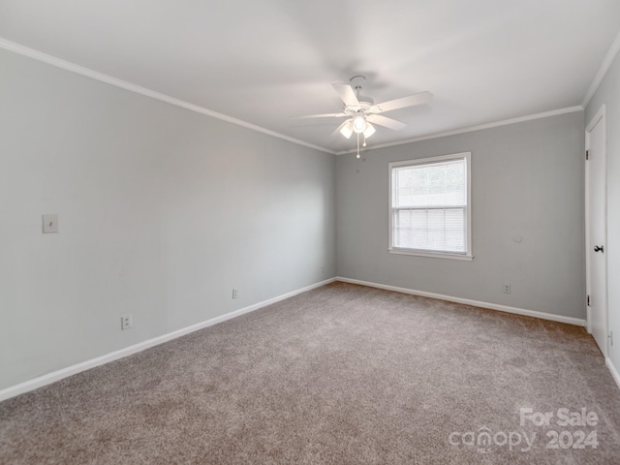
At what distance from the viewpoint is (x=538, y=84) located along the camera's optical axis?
105 inches

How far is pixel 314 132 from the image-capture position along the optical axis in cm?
413

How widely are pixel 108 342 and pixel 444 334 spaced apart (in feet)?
10.8

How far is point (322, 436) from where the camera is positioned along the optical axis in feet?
5.41

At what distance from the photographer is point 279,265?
14.0ft

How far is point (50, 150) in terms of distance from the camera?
7.22 feet

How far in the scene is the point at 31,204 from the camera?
2115 millimetres

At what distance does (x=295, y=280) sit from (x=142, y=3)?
3.68m

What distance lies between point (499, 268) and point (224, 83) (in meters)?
3.99

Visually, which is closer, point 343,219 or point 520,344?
point 520,344

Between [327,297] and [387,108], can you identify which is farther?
[327,297]

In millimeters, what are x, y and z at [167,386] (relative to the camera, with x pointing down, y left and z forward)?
(1176, 1095, 2162)

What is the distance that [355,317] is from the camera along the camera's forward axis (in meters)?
3.58

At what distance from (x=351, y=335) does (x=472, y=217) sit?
95.6 inches

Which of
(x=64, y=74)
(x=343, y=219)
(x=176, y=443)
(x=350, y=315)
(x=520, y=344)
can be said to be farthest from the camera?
(x=343, y=219)

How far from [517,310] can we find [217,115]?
449cm

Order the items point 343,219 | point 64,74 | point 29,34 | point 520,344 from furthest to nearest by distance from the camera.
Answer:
point 343,219 → point 520,344 → point 64,74 → point 29,34

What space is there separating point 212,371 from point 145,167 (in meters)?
2.00

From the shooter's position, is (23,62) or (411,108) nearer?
(23,62)

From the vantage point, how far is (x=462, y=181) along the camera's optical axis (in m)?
4.04

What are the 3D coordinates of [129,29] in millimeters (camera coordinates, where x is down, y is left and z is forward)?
(-1345, 1197, 1870)

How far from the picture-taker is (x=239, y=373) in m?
2.33

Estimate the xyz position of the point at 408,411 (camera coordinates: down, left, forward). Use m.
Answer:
(1.18, -0.65, 1.86)
